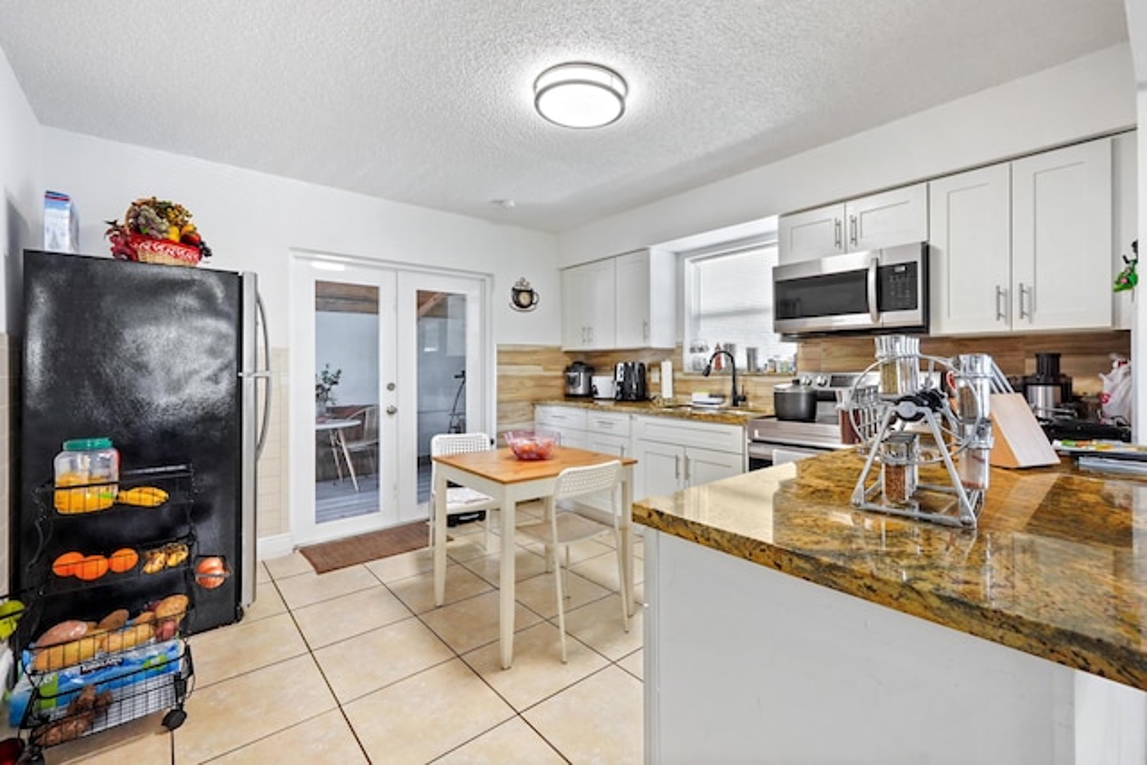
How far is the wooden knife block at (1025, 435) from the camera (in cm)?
142.0
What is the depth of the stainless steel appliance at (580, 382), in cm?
480.1
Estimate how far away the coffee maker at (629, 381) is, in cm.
432.4
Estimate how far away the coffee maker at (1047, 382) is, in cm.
225.4
